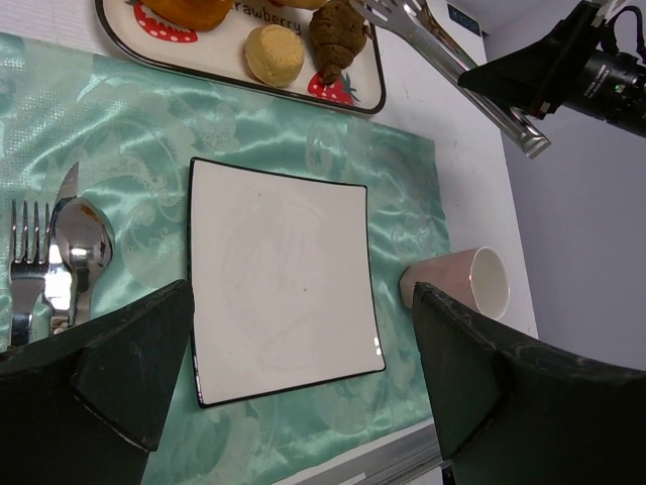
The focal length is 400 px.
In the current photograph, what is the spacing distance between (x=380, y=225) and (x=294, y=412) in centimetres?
24.6

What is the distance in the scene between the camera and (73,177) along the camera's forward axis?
30.8 centimetres

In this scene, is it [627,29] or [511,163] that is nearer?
[627,29]

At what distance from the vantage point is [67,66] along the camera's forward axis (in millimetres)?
313

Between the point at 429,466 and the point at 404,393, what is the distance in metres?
0.099

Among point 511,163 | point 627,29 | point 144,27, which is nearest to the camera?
point 144,27

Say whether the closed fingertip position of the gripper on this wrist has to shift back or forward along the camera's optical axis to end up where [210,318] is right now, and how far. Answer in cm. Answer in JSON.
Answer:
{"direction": "forward", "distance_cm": 19.4}

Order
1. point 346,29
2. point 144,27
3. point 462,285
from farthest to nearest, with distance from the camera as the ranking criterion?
point 346,29 > point 462,285 > point 144,27

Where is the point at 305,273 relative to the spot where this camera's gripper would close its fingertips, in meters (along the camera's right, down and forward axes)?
(-0.005, 0.012, 0.266)

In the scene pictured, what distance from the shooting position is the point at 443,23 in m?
0.711

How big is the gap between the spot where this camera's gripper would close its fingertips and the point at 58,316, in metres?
0.225

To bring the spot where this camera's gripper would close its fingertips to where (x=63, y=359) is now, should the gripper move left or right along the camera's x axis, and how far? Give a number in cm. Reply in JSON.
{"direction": "left", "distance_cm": 4.2}

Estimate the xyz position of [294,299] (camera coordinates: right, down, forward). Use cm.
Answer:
(-2.1, 5.4, 40.2)

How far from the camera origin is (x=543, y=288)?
769 mm

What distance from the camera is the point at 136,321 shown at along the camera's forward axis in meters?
0.101

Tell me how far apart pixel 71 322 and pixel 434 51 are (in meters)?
0.422

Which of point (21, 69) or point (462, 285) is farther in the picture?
point (462, 285)

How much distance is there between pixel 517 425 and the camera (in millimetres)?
74

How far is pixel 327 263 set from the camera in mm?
434

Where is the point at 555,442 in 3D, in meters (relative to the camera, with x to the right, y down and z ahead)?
(0.039, 0.032, 0.064)

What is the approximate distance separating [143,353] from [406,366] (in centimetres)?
43.2

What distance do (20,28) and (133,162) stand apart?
12.5 cm

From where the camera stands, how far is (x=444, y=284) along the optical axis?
449 millimetres

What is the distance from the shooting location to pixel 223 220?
367 mm

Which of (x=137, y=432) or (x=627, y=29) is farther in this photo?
(x=627, y=29)

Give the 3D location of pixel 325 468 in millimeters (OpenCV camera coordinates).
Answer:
(10, 226, 401)

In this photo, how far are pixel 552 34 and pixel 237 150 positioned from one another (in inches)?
12.49
